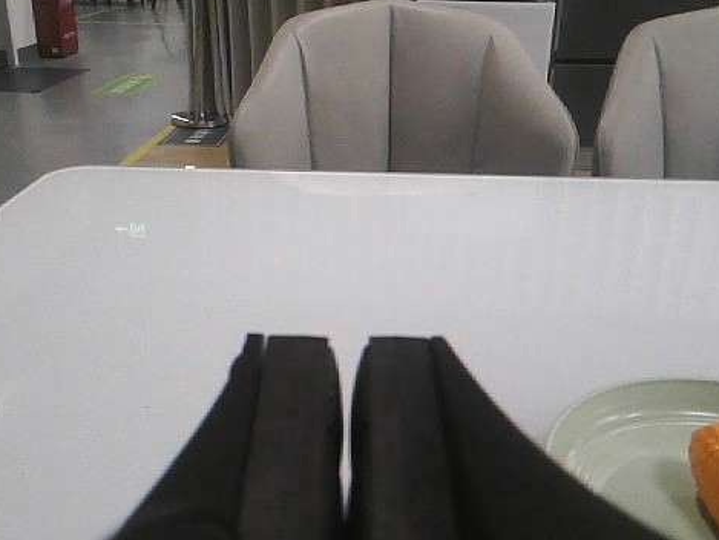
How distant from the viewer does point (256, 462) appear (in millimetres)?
84

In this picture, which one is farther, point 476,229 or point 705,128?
point 705,128

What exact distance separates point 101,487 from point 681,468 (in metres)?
0.29

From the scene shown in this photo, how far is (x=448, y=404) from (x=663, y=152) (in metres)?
1.14

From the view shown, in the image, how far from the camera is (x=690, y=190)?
32.95 inches

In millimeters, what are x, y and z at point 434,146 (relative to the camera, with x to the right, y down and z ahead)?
(115, -188, 1137)

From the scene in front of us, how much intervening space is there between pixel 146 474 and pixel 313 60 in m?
0.81

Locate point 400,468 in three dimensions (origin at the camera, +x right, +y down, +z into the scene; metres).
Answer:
(0.005, 0.022, 0.086)

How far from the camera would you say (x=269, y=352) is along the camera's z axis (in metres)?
0.10

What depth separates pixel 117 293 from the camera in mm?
592

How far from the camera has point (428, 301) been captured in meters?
0.59

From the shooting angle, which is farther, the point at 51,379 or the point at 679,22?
the point at 679,22

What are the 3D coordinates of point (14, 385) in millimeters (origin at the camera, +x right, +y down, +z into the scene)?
(-215, 72, 476)

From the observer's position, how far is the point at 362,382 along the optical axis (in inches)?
3.99

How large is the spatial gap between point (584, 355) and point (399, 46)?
74.4cm

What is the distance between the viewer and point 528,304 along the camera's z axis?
583mm

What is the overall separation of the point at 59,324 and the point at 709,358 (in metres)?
0.45

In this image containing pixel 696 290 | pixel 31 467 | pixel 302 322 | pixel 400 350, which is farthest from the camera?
pixel 696 290

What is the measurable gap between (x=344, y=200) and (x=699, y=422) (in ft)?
1.48

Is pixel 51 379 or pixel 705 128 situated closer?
pixel 51 379

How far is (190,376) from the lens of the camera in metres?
0.49

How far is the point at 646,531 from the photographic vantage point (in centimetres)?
7.1

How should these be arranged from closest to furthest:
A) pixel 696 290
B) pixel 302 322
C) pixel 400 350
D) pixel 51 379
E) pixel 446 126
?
pixel 400 350
pixel 51 379
pixel 302 322
pixel 696 290
pixel 446 126
